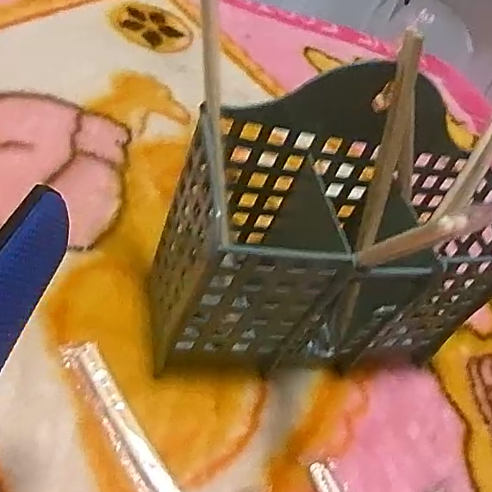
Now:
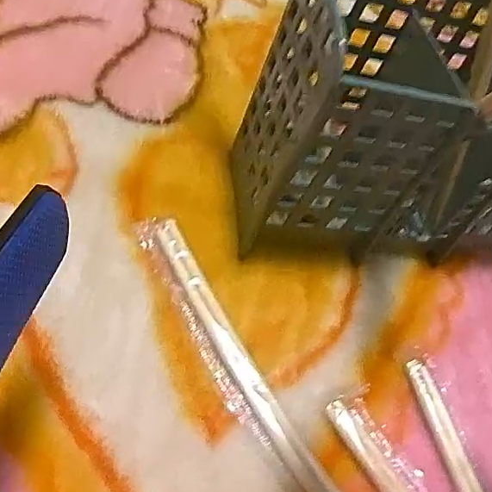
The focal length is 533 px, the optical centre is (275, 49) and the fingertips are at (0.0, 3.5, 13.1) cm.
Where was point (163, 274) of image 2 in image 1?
[85, 392]
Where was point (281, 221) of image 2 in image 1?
[189, 346]
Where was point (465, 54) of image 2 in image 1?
[363, 188]
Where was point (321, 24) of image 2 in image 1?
[209, 192]
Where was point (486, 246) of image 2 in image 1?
[393, 354]
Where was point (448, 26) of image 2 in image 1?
[345, 164]
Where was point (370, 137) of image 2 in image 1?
[257, 285]
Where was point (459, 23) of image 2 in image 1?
[356, 162]
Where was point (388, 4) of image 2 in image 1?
[283, 151]
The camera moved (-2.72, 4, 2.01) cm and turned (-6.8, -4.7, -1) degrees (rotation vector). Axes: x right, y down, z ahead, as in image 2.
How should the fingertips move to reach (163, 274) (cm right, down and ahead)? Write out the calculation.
Match in image 1: (85, 392)
Lens distortion: too large to triangulate
Depth by eye ≈ 20.3 cm
Right of the camera ≈ -4.6 cm
Down from the camera ≈ 9.3 cm
From the fingertips = (right, down, depth) - fingertips = (-4.6, 9.3, 20.3) - (0.0, 3.5, 13.1) = (-4.6, 5.8, 7.2) cm
Between the fingers? no
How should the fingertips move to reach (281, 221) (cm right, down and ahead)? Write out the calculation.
Match in image 1: (189, 346)
Lens distortion: too large to triangulate
Depth by eye ≈ 22.3 cm
Right of the camera ≈ 0.3 cm
Down from the camera ≈ 7.5 cm
From the fingertips = (right, down, depth) - fingertips = (0.3, 7.5, 22.3) - (0.0, 3.5, 13.1) = (0.3, 4.0, 9.2) cm
Between the fingers? no
